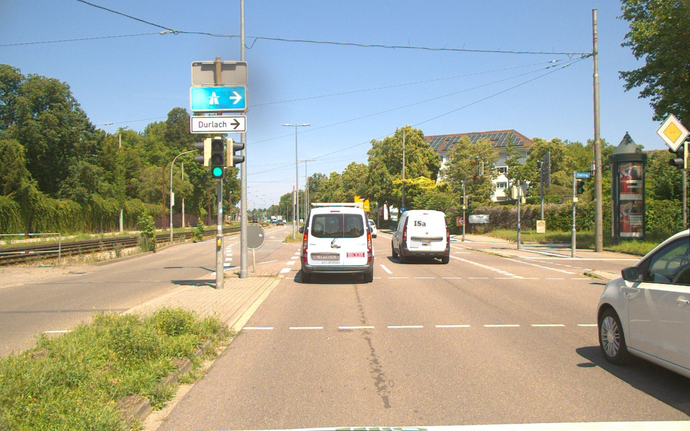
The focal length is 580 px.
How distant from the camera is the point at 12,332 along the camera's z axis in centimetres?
803

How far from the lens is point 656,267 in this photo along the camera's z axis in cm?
560

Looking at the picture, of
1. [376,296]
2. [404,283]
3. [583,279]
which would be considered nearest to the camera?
[376,296]

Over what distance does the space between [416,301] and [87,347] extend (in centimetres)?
619

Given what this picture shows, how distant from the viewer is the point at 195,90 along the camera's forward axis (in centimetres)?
1246

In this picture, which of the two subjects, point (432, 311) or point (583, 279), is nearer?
point (432, 311)

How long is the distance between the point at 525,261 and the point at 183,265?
1210 centimetres

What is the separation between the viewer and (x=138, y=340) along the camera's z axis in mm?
5490

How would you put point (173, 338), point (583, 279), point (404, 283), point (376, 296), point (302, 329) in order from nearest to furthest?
1. point (173, 338)
2. point (302, 329)
3. point (376, 296)
4. point (404, 283)
5. point (583, 279)

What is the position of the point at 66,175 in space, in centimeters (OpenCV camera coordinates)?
(-2678, -332, 5474)

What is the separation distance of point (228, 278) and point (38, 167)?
51117mm

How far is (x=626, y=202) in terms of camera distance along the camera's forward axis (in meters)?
27.9

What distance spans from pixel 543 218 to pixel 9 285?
35834 mm

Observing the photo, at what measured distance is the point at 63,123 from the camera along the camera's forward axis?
52.4 metres

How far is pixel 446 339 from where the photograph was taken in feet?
24.0

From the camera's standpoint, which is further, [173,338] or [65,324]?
[65,324]

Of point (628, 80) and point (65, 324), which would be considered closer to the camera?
point (65, 324)

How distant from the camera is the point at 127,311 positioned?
9654 mm

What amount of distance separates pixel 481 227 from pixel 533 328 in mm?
42572

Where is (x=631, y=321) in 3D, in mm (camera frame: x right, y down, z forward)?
(2874, 1071, 5944)

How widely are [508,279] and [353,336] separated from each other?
815 centimetres

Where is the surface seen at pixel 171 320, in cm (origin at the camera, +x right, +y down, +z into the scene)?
(-203, 117, 657)

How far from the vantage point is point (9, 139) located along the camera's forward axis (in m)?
50.2
